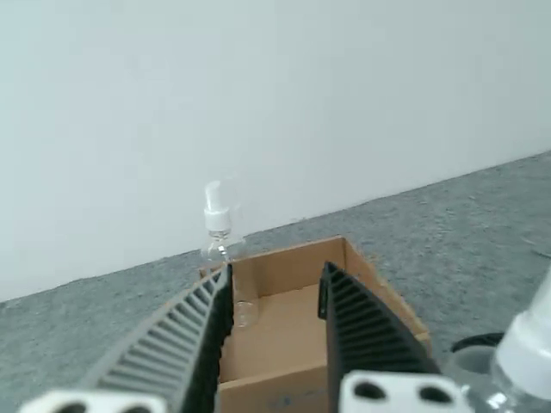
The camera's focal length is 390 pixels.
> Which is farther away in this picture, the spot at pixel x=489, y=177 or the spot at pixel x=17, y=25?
the spot at pixel x=489, y=177
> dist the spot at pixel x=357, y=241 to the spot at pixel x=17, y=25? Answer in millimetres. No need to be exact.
441 mm
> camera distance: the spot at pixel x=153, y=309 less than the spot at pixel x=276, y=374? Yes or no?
no
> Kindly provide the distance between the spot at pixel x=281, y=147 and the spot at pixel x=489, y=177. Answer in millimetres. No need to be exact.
343 mm
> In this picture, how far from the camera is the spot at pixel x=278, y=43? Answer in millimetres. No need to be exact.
467 mm
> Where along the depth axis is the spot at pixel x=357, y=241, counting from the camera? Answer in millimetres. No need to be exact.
499 mm
